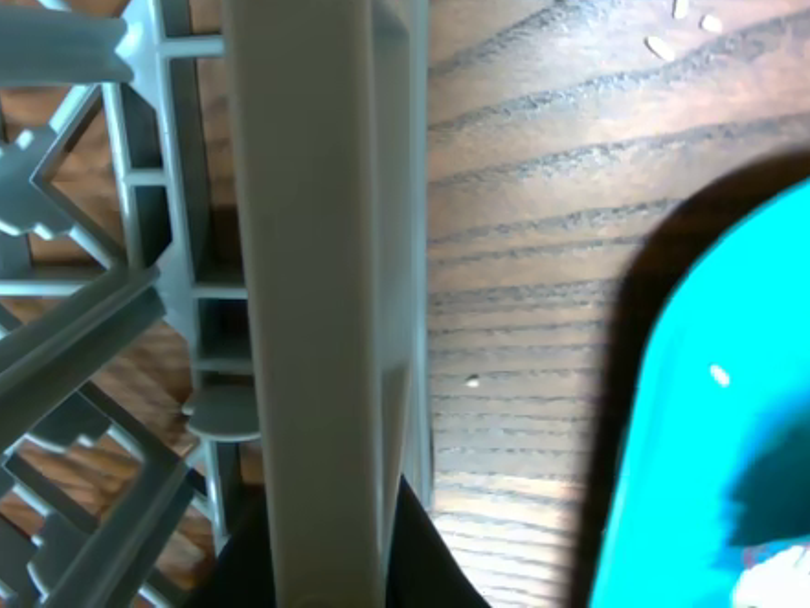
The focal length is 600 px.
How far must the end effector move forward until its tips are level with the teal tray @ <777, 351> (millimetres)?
45 mm.
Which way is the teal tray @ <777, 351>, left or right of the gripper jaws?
Right.
